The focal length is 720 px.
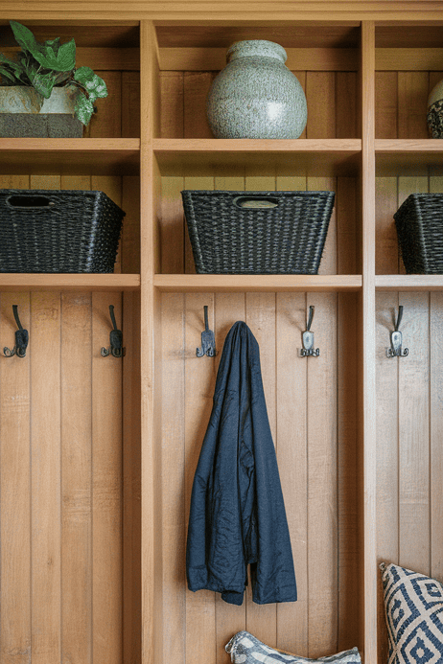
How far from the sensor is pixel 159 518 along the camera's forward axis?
2033mm

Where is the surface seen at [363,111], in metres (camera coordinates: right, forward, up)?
(0.38, 1.98, 0.58)

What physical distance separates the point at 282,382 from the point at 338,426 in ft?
0.71

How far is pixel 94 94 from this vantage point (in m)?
2.00

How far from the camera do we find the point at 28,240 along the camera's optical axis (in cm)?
197

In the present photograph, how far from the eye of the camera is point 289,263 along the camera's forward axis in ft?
6.40

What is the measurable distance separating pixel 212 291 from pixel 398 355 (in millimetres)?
585

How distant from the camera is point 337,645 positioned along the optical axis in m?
2.07

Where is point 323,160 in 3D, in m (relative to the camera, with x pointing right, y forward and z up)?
(0.29, 2.06, 0.47)

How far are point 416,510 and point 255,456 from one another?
0.53 m

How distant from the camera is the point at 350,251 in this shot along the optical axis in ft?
7.19

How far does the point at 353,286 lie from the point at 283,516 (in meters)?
0.68

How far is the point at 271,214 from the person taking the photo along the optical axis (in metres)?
1.89

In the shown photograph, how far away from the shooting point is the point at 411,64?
2223 millimetres

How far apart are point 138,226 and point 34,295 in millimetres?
374

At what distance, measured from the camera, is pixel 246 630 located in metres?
2.08

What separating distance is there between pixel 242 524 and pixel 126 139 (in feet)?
3.57

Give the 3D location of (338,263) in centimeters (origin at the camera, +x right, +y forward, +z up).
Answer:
(36, 220, 21)
